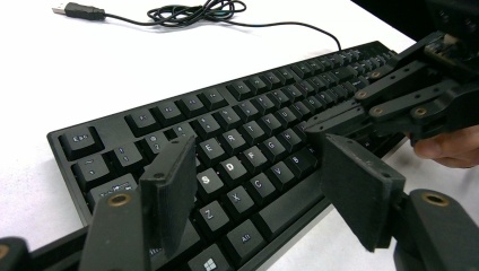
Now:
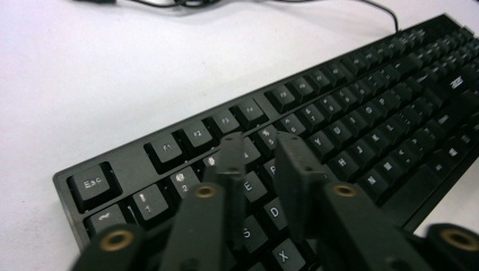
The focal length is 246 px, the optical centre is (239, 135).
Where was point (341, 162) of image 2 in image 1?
[287, 135]
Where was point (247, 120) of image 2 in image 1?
[210, 102]
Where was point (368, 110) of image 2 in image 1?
[311, 101]
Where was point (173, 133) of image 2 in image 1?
[149, 109]
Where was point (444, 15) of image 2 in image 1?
[377, 41]
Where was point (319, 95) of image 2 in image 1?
[271, 90]
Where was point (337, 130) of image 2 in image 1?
[284, 114]
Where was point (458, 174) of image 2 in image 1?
[383, 151]
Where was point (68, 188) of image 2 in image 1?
[59, 143]
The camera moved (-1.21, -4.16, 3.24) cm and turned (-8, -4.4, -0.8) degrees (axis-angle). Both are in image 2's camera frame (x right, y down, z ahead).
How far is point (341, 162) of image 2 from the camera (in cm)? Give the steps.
In image 1: (287, 135)
Lens distortion: small
With the camera's turn undone = (287, 135) rotated by (8, 4.4, 0.8) degrees = (308, 101)
Parallax in y = 101 - 162 = -61 px
Pixels from centre = 101 - 135 = -34 px
Depth = (focal length · move down - pixels from centre · move ahead) / parallax = (246 · (-4.16) - (-34) · 3.24) / (-61) = (-1023.36 - (-110.16)) / (-61) = -913.2 / (-61) = 15.0 cm
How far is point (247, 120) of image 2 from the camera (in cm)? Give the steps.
In image 1: (210, 102)
Lens distortion: small
With the camera's turn undone = (210, 102) rotated by (8, 4.4, 0.8) degrees = (229, 66)
Parallax in y = 66 - 120 = -54 px
Pixels from centre = 66 - 135 = -69 px
Depth = (focal length · move down - pixels from centre · move ahead) / parallax = (246 · (-4.16) - (-69) · 3.24) / (-54) = (-1023.36 - (-223.56)) / (-54) = -799.8 / (-54) = 14.8 cm
